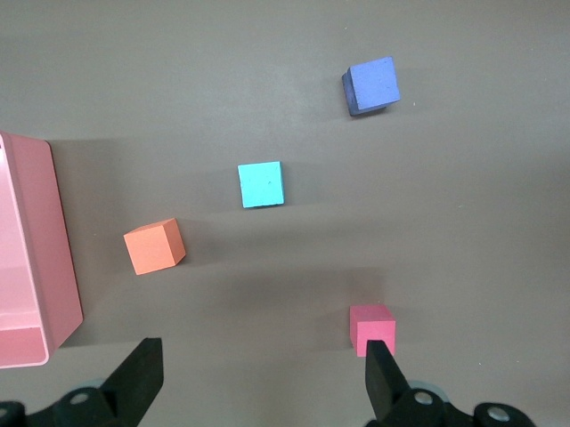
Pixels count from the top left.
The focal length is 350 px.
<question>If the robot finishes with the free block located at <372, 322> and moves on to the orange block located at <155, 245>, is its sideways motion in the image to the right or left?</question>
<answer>left</answer>
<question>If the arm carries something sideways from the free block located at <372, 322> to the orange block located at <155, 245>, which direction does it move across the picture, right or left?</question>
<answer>left</answer>
